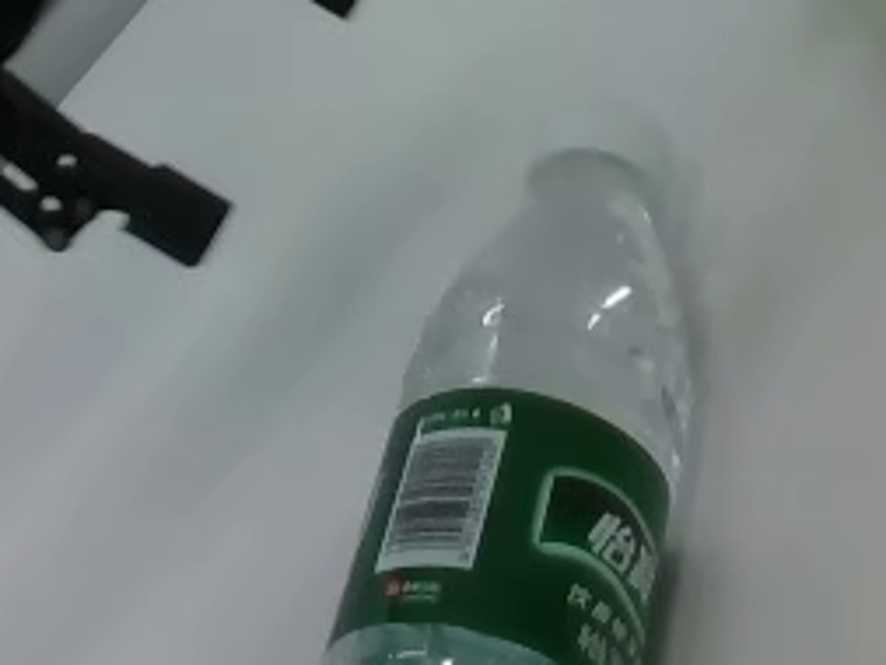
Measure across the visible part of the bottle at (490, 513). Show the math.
True size ~ 5.5 cm
Endpoints: (377, 495), (661, 542)
Apparent size = sqrt((661 - 377)**2 + (542 - 495)**2) = 288 px
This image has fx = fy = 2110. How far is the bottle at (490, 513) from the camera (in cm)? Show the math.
Depth = focal length * true size / apparent size = 2110 * 5.5 / 288 = 40.3 cm
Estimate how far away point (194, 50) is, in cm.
80.9
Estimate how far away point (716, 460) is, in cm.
44.7
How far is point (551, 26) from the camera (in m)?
0.622
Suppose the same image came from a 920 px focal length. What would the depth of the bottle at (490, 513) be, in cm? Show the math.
Depth = focal length * true size / apparent size = 920 * 5.5 / 288 = 17.6 cm
